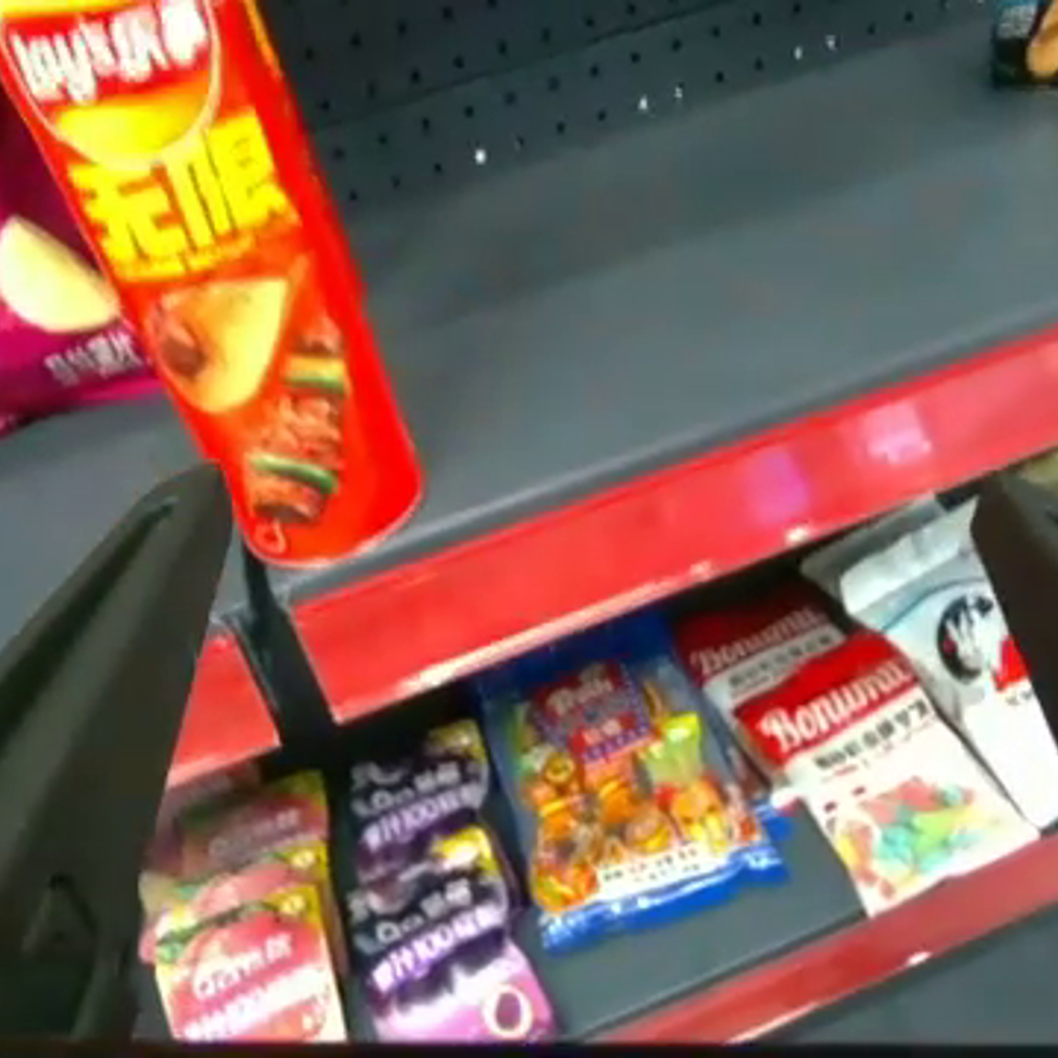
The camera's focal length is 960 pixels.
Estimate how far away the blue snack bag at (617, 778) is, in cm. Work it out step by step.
Real size ≈ 15.0 cm
Opposite edges: (516, 815), (718, 743)
Size in the image = sqrt((718 - 516)^2 + (815 - 743)^2) = 214 px
Depth = focal length * real size / size in the image = 960 * 15.0 / 214 = 67.3 cm
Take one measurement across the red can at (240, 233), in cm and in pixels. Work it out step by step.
Real size ≈ 6.1 cm
Opposite edges: (122, 297), (321, 190)
Size in the image = sqrt((321 - 122)^2 + (297 - 190)^2) = 226 px
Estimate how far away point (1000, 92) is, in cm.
48.3
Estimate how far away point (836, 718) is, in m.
0.659
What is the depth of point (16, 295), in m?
0.407
